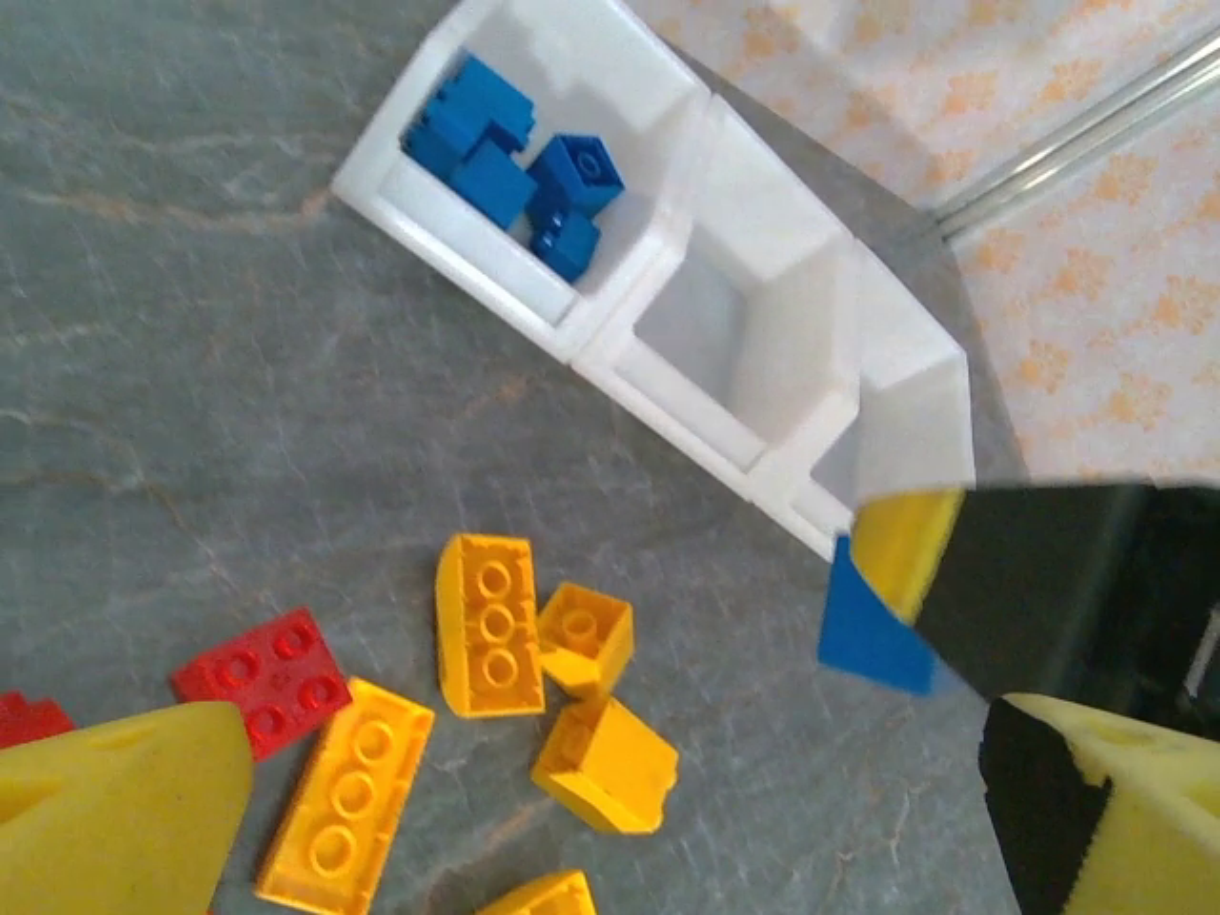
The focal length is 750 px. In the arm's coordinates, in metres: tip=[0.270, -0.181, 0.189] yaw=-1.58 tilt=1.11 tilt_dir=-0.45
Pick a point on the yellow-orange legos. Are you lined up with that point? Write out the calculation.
Yellow-orange legos: pixel (490, 620)
Spot straight below the gripper: (218, 807)
Error right in the image: about 0.076 m
Error up in the image: about 0.065 m
Image right, in the arm's axes = (cos(yaw), sin(yaw)) = (cos(-1.58), sin(-1.58)) = (-0.009, -1.000)
Image up, in the arm's axes = (-sin(yaw), cos(yaw)) = (1.000, -0.009)
Move = error right * image right + error up * image up = 0.076 * (-0.009, -1.000) + 0.065 * (1.000, -0.009) = (0.064, -0.077) m
Target = tip + move = (0.270, -0.181) + (0.064, -0.077) = (0.334, -0.258) m
Distance to move = sqrt(0.064^2 + (-0.077)^2) = 0.100 m
Lined up (within 0.02 m)? 0.100 >= 0.02, so no
